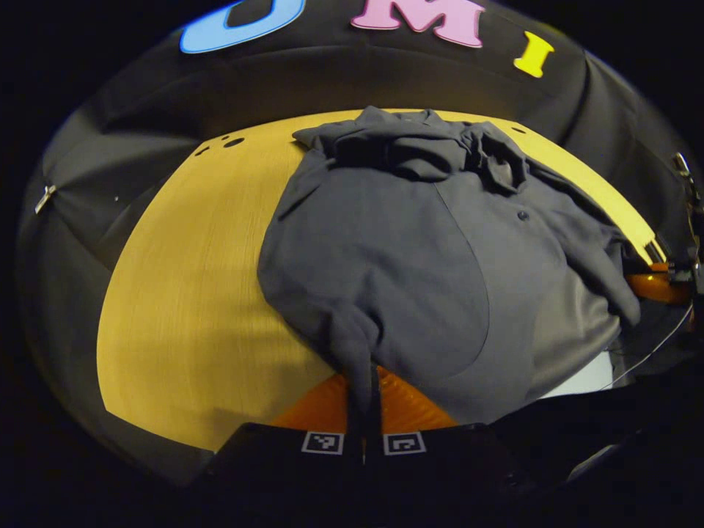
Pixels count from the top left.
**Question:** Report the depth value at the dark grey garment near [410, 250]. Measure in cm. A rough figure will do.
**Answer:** Maybe 20 cm.

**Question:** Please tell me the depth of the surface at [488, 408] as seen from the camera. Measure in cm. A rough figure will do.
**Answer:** Approximately 11 cm.

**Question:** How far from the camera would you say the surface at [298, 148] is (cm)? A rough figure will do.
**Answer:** The camera is 38 cm from the surface at [298, 148].

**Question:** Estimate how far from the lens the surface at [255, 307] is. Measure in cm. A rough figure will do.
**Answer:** It's roughly 18 cm from the lens.

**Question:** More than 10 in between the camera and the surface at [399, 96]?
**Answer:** yes

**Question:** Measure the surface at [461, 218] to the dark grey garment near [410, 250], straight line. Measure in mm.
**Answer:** approx 77 mm

